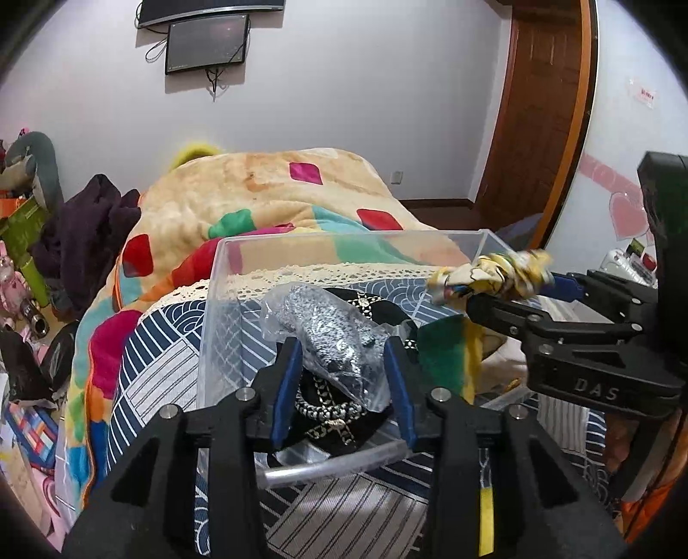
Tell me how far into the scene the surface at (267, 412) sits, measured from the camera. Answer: around 7.2 cm
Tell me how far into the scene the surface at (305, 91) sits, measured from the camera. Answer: around 113.3 cm
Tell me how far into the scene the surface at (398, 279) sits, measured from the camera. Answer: around 27.4 cm
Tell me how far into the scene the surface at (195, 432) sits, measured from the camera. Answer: around 6.2 cm
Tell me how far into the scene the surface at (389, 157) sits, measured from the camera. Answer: around 160.7 cm
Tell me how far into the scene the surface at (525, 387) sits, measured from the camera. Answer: around 10.4 cm
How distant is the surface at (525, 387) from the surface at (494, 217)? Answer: around 222.0 cm
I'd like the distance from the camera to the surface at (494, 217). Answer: around 191.2 cm
